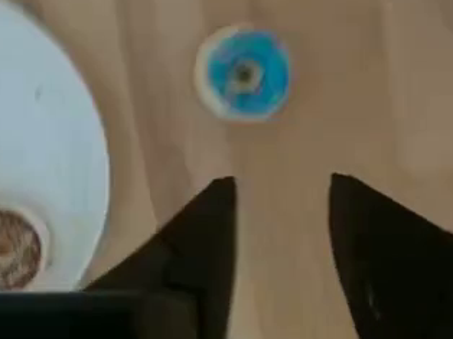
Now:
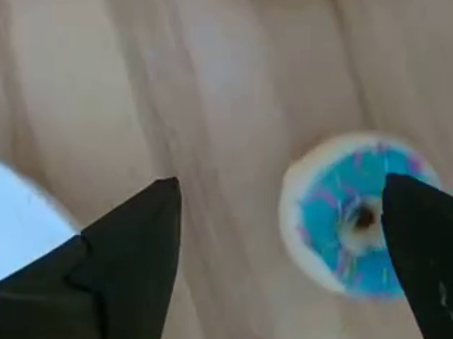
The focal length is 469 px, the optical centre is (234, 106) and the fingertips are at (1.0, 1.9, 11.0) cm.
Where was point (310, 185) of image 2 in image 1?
[213, 47]
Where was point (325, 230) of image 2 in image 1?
[220, 76]
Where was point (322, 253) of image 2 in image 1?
[217, 88]
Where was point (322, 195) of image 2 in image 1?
[219, 53]
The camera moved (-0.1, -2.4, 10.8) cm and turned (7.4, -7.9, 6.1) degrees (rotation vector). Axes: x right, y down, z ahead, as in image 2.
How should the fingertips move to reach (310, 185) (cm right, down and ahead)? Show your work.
Same point in image 1: (213, 47)
Lens distortion: small
Corrected for the turn = (213, 47) rotated by (-7.4, 7.9, -6.1) degrees = (275, 107)
Disparity in y = 107 - 185 = -78 px
Pixels from centre = 107 - 106 = 1 px
Depth = (focal length * move down - pixels from centre * move ahead) / disparity = (469 * (-2.4) - 1 * 10.8) / (-78) = (-1125.6 - 10.8) / (-78) = -1136.4 / (-78) = 14.6 cm
Right of the camera = (x - centre x) * depth / focal length = (310 - 234) * 14.6 / 469 = 2.4 cm
Down from the camera = (y - centre y) * depth / focal length = (185 - 106) * 14.6 / 469 = 2.5 cm
From the fingertips = (right, down, depth) - fingertips = (2.4, 2.5, 14.6) - (1.0, 1.9, 11.0) = (1.4, 0.6, 3.6) cm
Is that point where the fingertips would close? no
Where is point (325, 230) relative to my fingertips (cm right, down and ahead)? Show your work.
Same point in image 1: (220, 76)
Lens distortion: small
Corrected for the turn = (220, 76) rotated by (-7.4, 7.9, -6.1) degrees = (285, 135)
Disparity in y = 135 - 230 = -95 px
Pixels from centre = 135 - 106 = 29 px
Depth = (focal length * move down - pixels from centre * move ahead) / disparity = (469 * (-2.4) - 29 * 10.8) / (-95) = (-1125.6 - 313.2) / (-95) = -1438.8 / (-95) = 15.1 cm
Right of the camera = (x - centre x) * depth / focal length = (325 - 234) * 15.1 / 469 = 2.9 cm
Down from the camera = (y - centre y) * depth / focal length = (230 - 106) * 15.1 / 469 = 4.0 cm
From the fingertips = (right, down, depth) - fingertips = (2.9, 4.0, 15.1) - (1.0, 1.9, 11.0) = (1.9, 2.1, 4.1) cm
Is that point where the fingertips would close? no
